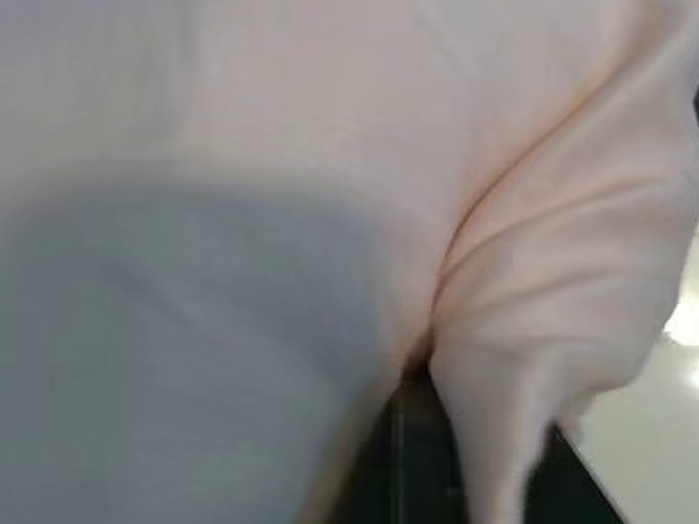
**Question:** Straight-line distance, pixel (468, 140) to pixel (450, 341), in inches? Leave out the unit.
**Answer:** 1.3

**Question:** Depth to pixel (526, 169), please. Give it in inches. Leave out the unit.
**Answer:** 4.2

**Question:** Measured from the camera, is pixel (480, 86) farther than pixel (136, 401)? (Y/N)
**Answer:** Y

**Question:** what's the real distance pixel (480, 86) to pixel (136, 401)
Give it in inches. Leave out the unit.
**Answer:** 2.7

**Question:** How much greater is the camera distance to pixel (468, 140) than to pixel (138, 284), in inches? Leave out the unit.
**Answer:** 0.8

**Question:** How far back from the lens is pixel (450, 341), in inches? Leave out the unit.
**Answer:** 3.6

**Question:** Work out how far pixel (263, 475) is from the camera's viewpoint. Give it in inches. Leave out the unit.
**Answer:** 3.2

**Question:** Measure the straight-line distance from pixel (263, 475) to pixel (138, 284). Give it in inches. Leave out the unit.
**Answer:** 1.1

